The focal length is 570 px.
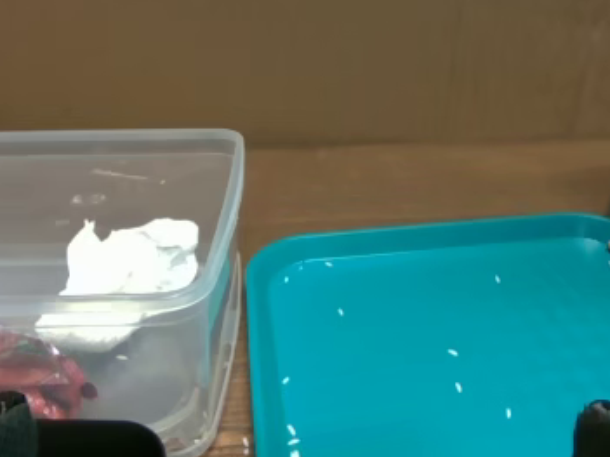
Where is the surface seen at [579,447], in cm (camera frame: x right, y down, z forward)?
(4.6, 3.7, 9.5)

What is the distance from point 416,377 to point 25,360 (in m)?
0.200

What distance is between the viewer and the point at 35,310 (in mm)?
221

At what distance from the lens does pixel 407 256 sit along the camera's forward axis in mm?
425

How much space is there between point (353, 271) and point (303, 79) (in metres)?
0.256

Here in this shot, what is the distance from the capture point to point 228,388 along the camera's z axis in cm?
31.6

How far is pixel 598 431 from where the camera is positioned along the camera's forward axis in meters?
0.089

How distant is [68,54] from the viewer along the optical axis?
572mm

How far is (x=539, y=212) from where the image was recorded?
48.6 cm

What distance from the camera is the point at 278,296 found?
0.386 metres

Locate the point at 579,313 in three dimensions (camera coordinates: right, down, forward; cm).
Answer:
(17.9, 5.5, 36.5)

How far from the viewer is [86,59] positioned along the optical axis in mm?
575

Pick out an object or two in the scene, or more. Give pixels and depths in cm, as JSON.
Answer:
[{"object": "brown cardboard wall", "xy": [306, 14], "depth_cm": 54.8}]

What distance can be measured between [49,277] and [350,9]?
1.197ft

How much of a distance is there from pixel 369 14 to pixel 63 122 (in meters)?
0.344

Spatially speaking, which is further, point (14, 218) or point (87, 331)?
point (14, 218)

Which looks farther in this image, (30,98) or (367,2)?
(30,98)

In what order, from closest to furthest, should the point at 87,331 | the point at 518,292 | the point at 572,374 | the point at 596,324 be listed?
the point at 87,331, the point at 572,374, the point at 596,324, the point at 518,292
